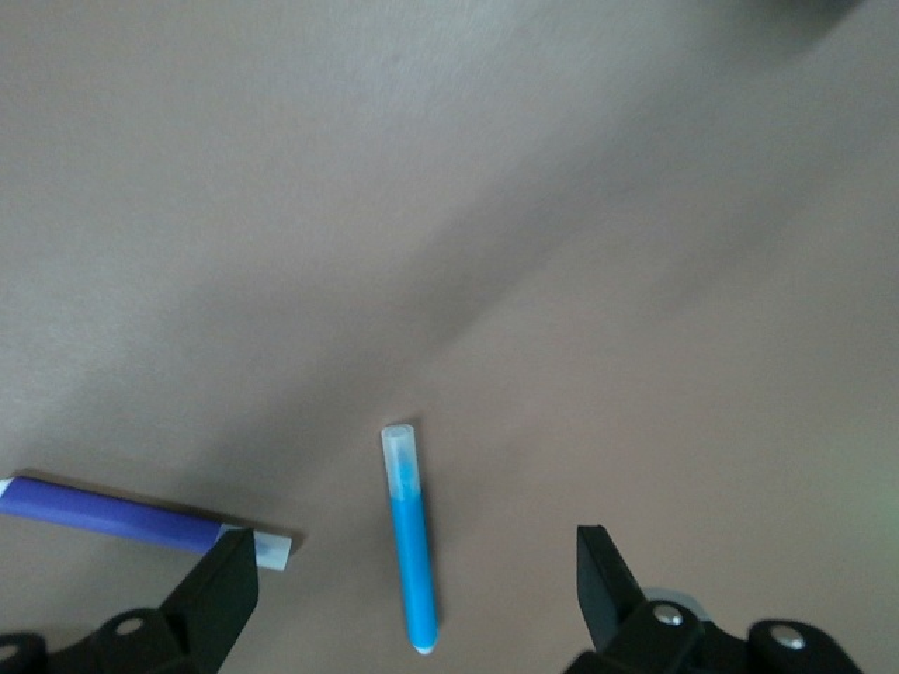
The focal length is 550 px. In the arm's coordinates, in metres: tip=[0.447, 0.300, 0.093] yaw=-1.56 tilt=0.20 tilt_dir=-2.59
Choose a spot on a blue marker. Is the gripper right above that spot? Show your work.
Blue marker: pixel (409, 539)
Going straight down, the gripper lands at: (406, 410)
Gap right in the picture ~ -0.001 m
Gap up in the picture ~ -0.061 m
Picture right, in the arm's axes = (cos(yaw), sin(yaw)) = (cos(-1.56), sin(-1.56)) = (0.011, -1.000)
Picture up, in the arm's axes = (-sin(yaw), cos(yaw)) = (1.000, 0.011)
Move = gap right * picture right + gap up * picture up = -0.001 * (0.011, -1.000) + (-0.061) * (1.000, 0.011) = (-0.061, 0.000) m
Target = tip + move = (0.447, 0.300) + (-0.061, 0.000) = (0.386, 0.300) m
Length of the move = sqrt((-0.061)**2 + 0.000**2) = 0.061 m
Lined up (within 0.02 m)? 0.061 >= 0.02, so no
